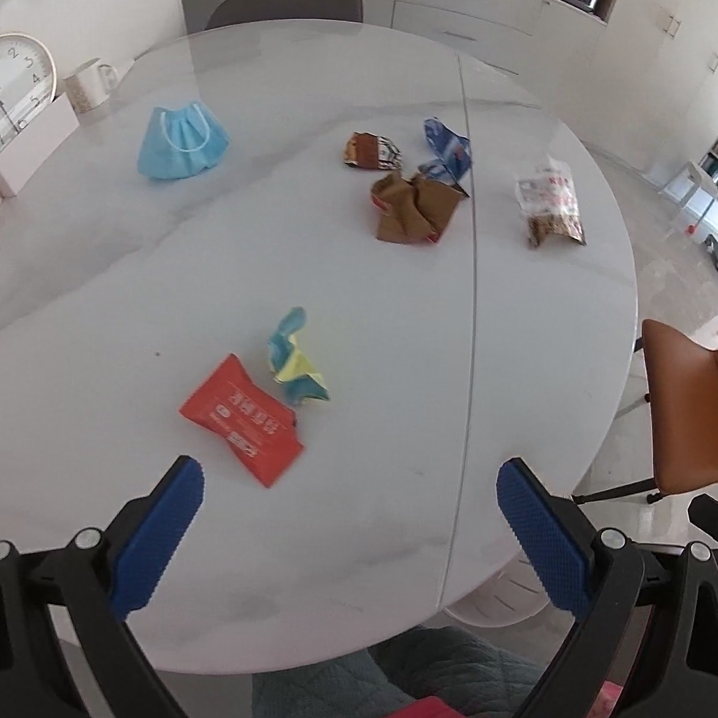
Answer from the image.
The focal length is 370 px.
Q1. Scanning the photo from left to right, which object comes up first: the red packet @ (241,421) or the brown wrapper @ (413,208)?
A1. the red packet

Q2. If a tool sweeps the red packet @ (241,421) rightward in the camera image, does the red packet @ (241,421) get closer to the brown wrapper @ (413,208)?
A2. yes

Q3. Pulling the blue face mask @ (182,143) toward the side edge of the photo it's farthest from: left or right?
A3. right

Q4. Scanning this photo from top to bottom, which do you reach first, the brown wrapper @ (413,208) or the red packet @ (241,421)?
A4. the brown wrapper

